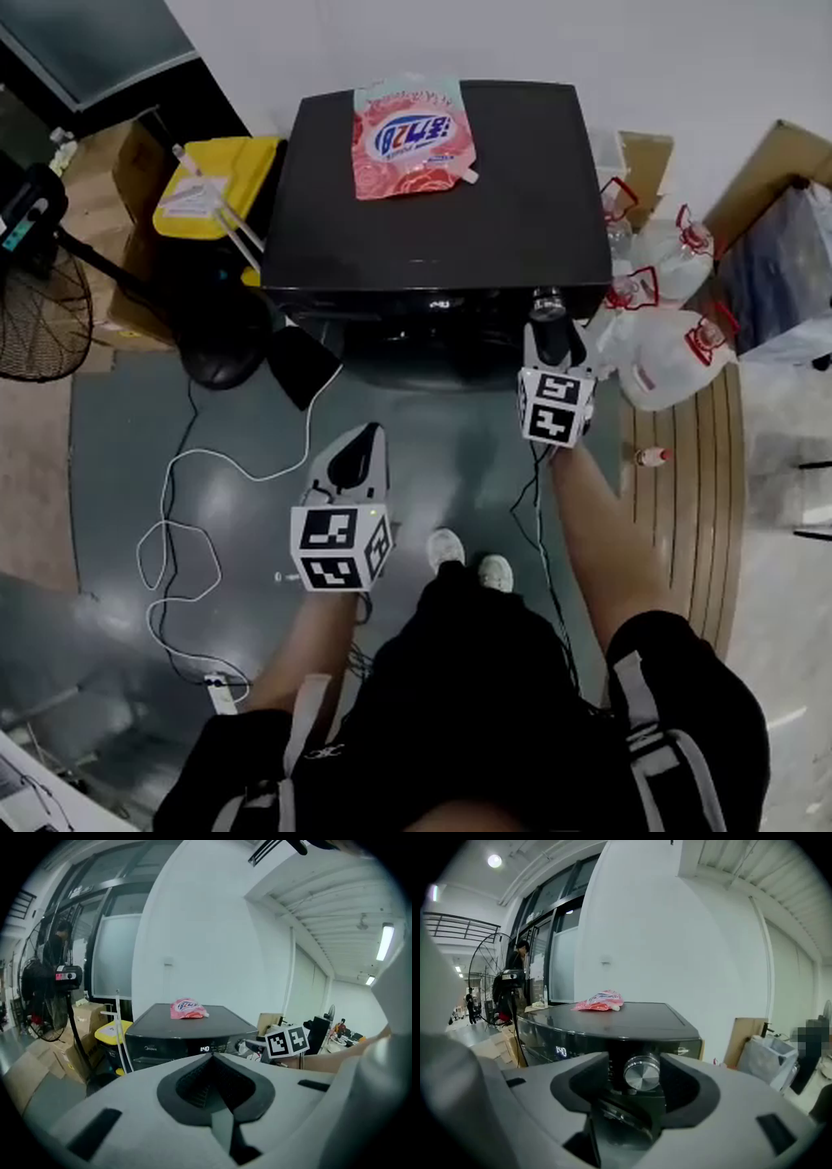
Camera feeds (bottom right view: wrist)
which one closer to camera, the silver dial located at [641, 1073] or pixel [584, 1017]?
silver dial located at [641, 1073]
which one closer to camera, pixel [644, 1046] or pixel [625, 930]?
pixel [644, 1046]
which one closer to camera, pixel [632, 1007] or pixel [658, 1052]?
pixel [658, 1052]
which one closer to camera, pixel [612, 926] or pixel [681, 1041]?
pixel [681, 1041]
